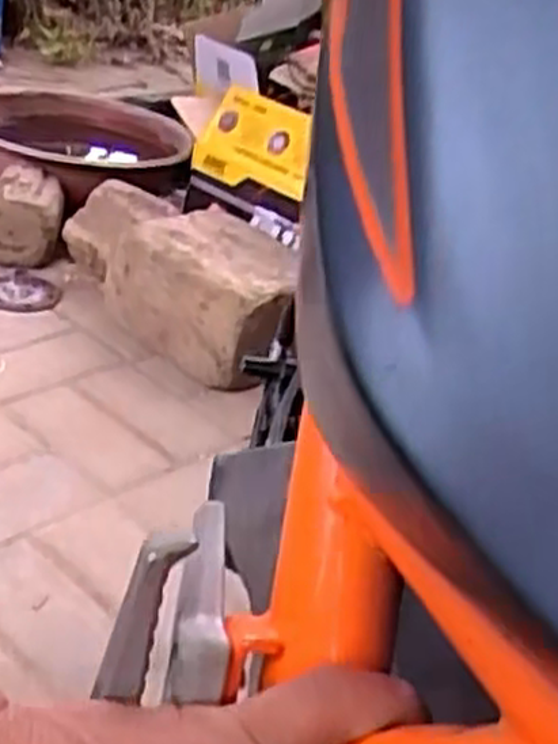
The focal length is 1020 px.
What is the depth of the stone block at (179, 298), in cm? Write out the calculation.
Edges: (69, 219), (274, 336)
Real span ≈ 31.3 cm
Span in pixels = sqrt((274 - 69)^2 + (336 - 219)^2) = 236 px
Depth = focal length * real span / span in pixels = 1020 * 31.3 / 236 = 135.3 cm
